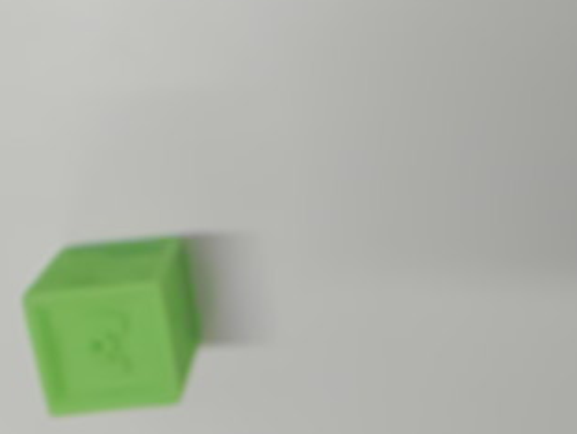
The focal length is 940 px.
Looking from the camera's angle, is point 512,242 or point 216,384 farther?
point 216,384

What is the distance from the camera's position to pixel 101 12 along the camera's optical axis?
396 millimetres

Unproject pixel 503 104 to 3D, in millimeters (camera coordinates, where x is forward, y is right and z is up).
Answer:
(396, 92, 48)

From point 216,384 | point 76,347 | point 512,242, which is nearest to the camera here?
point 76,347

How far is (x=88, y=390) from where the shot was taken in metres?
0.397

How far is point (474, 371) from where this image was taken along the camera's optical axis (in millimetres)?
440

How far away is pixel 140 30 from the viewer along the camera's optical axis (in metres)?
0.398

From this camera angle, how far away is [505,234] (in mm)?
416

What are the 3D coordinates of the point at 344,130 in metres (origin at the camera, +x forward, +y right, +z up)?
(0.405, 0.024, 0.037)

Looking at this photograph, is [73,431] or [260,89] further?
[73,431]

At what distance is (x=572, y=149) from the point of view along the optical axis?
1.314 feet

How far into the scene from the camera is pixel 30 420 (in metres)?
0.463

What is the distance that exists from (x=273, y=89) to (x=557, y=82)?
0.121m

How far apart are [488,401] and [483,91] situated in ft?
0.495

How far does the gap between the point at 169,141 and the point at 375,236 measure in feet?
0.326

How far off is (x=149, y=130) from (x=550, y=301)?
19.6 centimetres

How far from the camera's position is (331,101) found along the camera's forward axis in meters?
0.402

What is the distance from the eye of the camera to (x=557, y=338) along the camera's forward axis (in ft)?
1.413

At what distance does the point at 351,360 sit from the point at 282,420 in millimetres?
46

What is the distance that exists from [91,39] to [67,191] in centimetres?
6.9

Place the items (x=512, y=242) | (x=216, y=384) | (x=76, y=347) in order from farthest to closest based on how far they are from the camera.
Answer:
1. (x=216, y=384)
2. (x=512, y=242)
3. (x=76, y=347)

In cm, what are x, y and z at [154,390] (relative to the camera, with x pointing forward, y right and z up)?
(39.5, -5.4, -7.1)

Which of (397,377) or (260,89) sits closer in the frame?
(260,89)
